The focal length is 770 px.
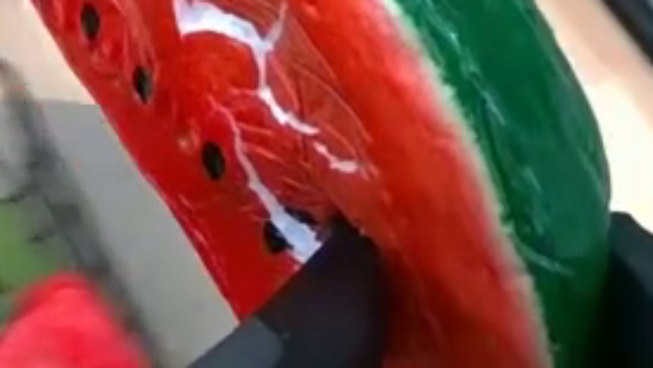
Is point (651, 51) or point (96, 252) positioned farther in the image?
point (651, 51)

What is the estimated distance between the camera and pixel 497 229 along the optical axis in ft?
0.254

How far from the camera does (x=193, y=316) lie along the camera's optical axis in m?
0.455

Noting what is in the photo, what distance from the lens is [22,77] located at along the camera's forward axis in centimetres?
48.7

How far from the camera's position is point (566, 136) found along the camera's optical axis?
8.5 centimetres

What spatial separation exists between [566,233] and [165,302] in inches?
15.68

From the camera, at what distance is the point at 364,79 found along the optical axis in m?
0.081

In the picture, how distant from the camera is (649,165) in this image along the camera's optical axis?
514mm

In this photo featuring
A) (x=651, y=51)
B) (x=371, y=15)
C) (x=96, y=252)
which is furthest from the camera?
(x=651, y=51)

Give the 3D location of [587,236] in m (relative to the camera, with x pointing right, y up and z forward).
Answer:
(0.029, -0.006, 0.084)

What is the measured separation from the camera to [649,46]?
20.64 inches

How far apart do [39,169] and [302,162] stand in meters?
0.412

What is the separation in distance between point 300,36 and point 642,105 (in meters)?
0.497

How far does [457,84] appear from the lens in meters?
0.076

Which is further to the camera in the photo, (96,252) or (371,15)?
(96,252)

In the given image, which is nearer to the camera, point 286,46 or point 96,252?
point 286,46

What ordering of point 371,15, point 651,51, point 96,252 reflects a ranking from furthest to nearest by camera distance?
point 651,51 → point 96,252 → point 371,15

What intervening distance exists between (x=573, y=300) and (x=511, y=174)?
0.059ft

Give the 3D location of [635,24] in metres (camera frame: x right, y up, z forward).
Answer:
(0.223, 0.115, 0.526)

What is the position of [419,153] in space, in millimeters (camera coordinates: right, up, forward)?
(10, 3, 80)

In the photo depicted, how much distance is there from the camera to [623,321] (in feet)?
0.239
